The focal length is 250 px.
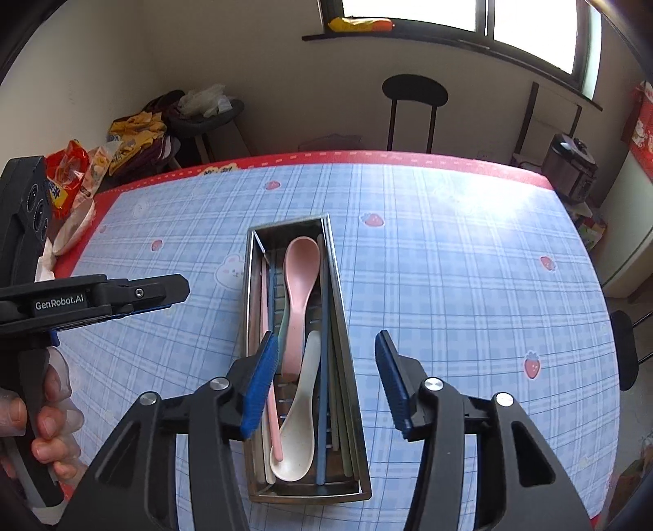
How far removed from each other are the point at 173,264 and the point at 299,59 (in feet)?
3.19

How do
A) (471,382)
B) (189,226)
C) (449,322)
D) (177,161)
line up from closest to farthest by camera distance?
(471,382)
(449,322)
(189,226)
(177,161)

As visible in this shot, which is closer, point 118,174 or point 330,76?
point 118,174

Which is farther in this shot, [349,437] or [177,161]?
[177,161]

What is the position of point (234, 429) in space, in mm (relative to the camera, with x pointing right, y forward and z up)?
(-27, 61, -47)

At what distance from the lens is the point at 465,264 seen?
0.890 ft

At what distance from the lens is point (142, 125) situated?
66.3cm

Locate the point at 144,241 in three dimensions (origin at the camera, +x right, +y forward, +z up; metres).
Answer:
(-0.326, 0.368, 0.055)

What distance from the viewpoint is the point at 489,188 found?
34.0 cm

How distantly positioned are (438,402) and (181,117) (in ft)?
3.66

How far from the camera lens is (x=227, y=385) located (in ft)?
0.24

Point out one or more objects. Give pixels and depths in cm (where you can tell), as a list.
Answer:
- blue plaid tablecloth (449, 286): 25.9 cm
- black stool (414, 92): 69.9 cm
- pink chopstick (270, 404)
- pink spoon (300, 286): 25.0 cm
- metal tray (345, 413)
- blue chopstick (323, 368): 21.4 cm

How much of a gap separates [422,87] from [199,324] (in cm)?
96.5

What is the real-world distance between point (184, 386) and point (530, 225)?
20.55 inches

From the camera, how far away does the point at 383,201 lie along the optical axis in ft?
1.12

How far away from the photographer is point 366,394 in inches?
8.29

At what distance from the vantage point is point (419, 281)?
26.8 cm

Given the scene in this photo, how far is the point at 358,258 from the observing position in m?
0.29
